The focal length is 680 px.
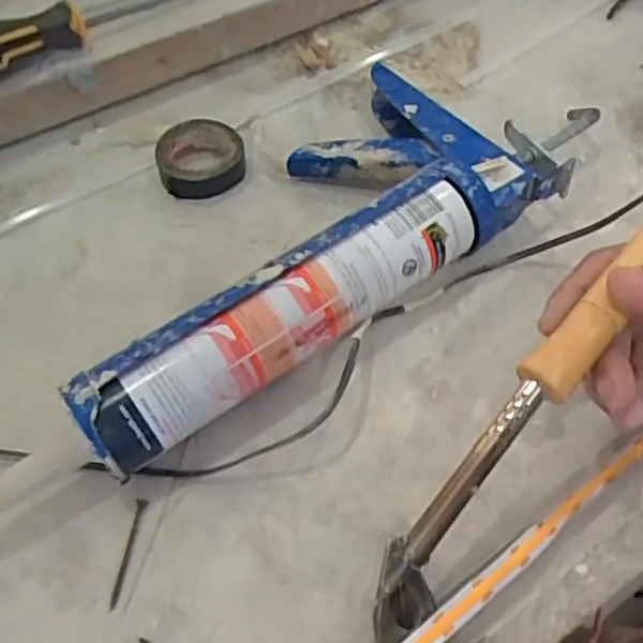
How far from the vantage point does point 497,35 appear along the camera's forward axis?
497 millimetres

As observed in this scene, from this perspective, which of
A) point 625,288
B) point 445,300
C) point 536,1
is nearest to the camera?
point 625,288

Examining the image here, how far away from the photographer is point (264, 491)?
1.076 ft

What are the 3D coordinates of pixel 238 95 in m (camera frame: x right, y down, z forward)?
(-0.056, -0.153, 0.460)

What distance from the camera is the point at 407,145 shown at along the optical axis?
0.41 m

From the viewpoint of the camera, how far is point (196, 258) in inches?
15.47

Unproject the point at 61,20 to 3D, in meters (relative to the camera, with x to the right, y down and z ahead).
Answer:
(-0.155, -0.179, 0.405)

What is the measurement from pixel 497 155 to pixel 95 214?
24.0 cm

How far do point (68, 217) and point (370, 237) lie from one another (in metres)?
0.19

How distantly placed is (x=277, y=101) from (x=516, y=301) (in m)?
0.21

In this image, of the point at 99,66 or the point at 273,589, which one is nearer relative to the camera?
the point at 273,589

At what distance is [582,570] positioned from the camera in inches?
12.06

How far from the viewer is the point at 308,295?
0.33 metres

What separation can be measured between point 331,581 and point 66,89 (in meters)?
0.33

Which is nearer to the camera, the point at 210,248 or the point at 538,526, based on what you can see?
the point at 538,526

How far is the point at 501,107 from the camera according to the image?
0.46 m

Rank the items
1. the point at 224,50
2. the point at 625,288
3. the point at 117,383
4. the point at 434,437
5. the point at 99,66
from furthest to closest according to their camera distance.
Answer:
the point at 224,50
the point at 99,66
the point at 434,437
the point at 117,383
the point at 625,288

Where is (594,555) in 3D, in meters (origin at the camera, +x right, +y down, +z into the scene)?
(0.124, 0.107, 0.310)

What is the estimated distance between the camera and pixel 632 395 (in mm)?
276

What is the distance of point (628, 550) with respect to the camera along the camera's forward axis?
1.031ft

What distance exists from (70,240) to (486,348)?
0.25 meters

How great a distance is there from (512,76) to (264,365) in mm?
292
